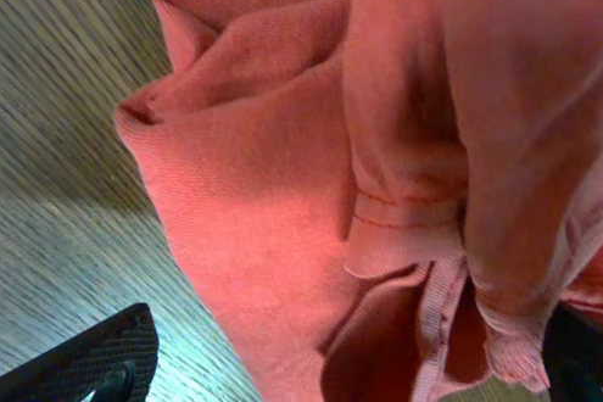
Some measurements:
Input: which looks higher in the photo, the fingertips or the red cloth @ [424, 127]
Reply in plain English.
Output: In the photo, the red cloth @ [424, 127] appears higher than the fingertips.
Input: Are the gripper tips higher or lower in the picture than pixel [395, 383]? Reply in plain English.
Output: In the picture, the gripper tips appear higher than pixel [395, 383].
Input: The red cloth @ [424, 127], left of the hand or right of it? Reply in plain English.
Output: Right, judging by the image.
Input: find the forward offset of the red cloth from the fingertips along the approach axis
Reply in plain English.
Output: Looks like 0.005 m.
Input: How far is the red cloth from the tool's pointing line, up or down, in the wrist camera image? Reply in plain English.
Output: About 0.048 m up.
